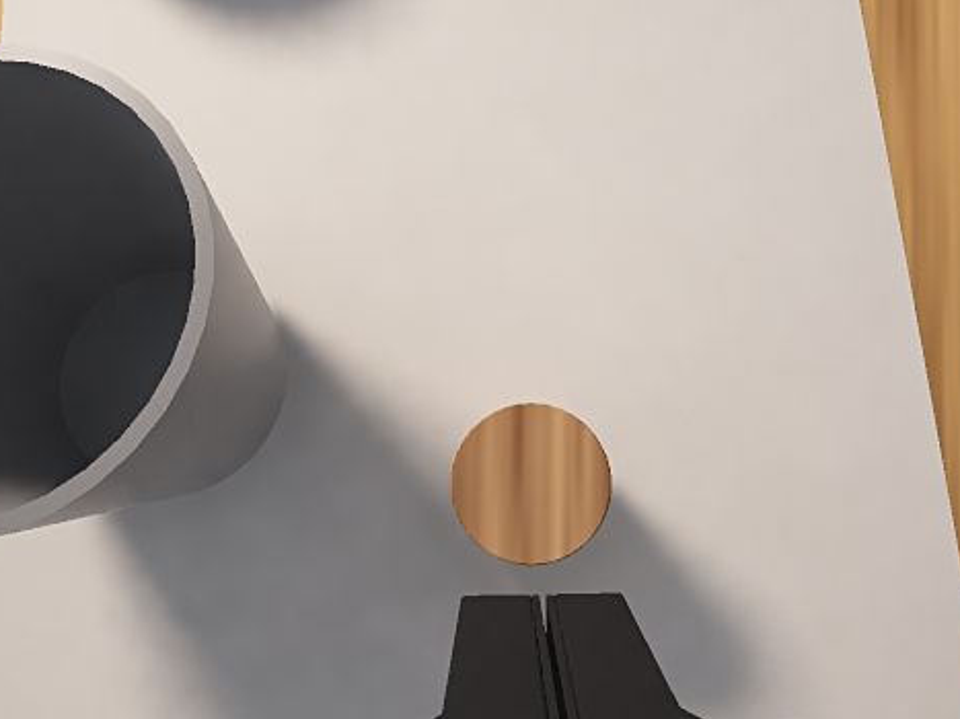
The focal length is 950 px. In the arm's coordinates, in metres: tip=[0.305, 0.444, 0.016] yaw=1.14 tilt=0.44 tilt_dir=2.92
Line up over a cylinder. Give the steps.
Cylinder: at (531, 483)
Where the gripper would land: (550, 612)
Gap right in the picture ≈ -0.002 m
Gap up in the picture ≈ 0.026 m
Picture right, in the arm's axes = (cos(yaw), sin(yaw)) = (cos(1.14), sin(1.14)) = (0.418, 0.909)
Picture up, in the arm's axes = (-sin(yaw), cos(yaw)) = (-0.909, 0.418)
Move = gap right · picture right + gap up · picture up = -0.002 · (0.418, 0.909) + 0.026 · (-0.909, 0.418) = (-0.024, 0.009) m
Goal = tip + move = (0.305, 0.444) + (-0.024, 0.009) = (0.281, 0.453) m
Length of the move = √((-0.024)² + 0.009²) = 0.026 m
Lined up before the move (within 0.02 m)? 0.026 ≥ 0.02, so no
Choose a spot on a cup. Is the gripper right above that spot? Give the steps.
Cup: at (33, 303)
Where the gripper would land: (550, 612)
Gap right in the picture ≈ -0.116 m
Gap up in the picture ≈ 0.071 m
Picture right, in the arm's axes = (cos(yaw), sin(yaw)) = (cos(1.14), sin(1.14)) = (0.418, 0.909)
Picture up, in the arm's axes = (-sin(yaw), cos(yaw)) = (-0.909, 0.418)
Move = gap right · picture right + gap up · picture up = -0.116 · (0.418, 0.909) + 0.071 · (-0.909, 0.418) = (-0.113, -0.076) m
Goal = tip + move = (0.305, 0.444) + (-0.113, -0.076) = (0.192, 0.368) m
Length of the move = √((-0.113)² + (-0.076)²) = 0.136 m
Lined up (within 0.02 m)? 0.136 ≥ 0.02, so no
